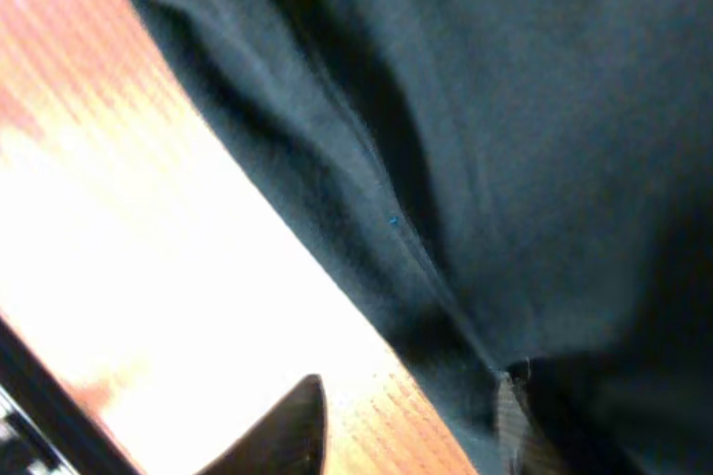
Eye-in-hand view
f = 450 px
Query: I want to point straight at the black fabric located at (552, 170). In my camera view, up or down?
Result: up
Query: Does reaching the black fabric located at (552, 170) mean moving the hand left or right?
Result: right
